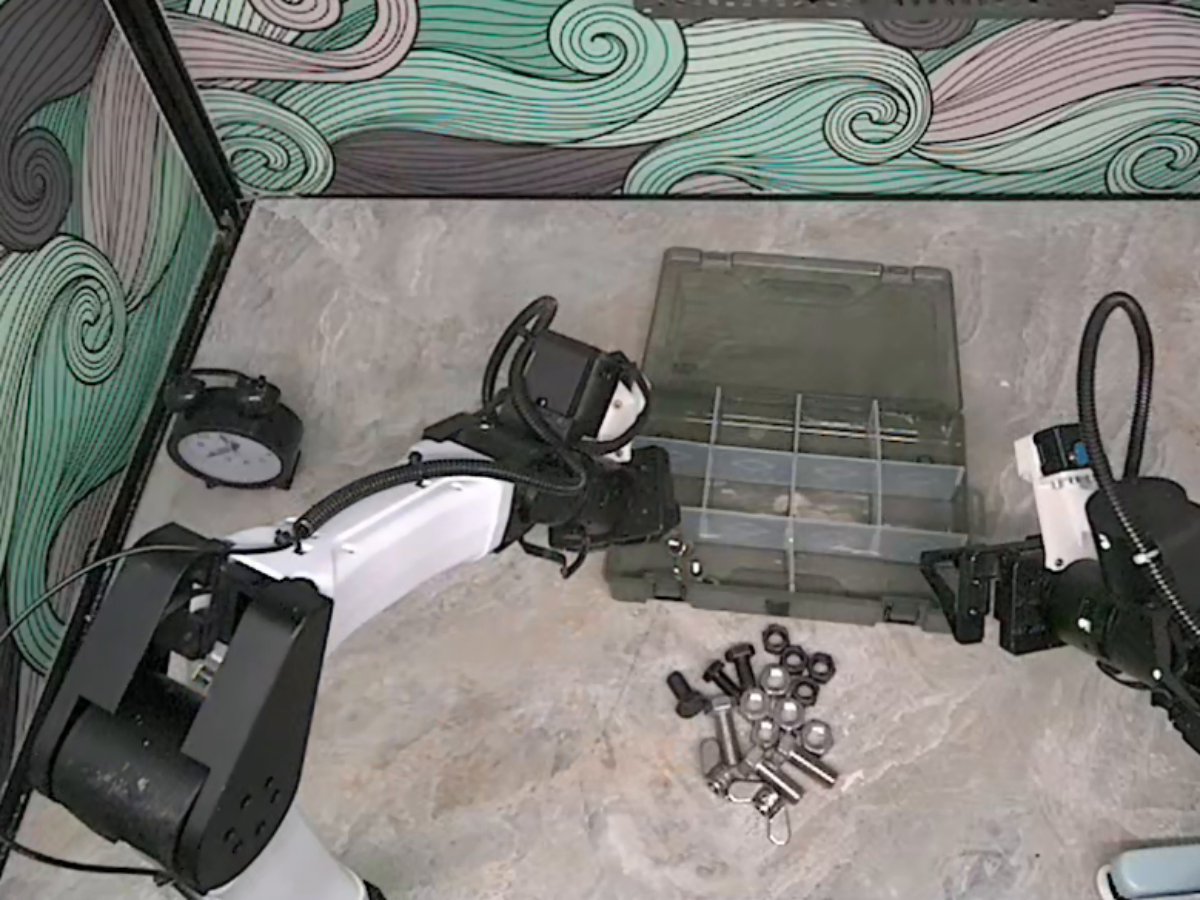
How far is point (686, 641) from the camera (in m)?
0.92
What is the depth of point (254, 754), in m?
0.46
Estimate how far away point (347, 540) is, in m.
0.53
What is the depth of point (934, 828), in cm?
82.4
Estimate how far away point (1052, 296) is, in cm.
115.2
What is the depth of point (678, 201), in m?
1.25
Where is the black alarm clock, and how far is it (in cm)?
(233, 430), 94.6 cm
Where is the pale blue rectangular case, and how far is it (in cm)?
(1149, 874), 76.3 cm
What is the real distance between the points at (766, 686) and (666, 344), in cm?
34.4
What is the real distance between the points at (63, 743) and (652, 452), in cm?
42.8
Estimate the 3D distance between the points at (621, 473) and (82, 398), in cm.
53.5
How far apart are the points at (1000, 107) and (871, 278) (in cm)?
23.1
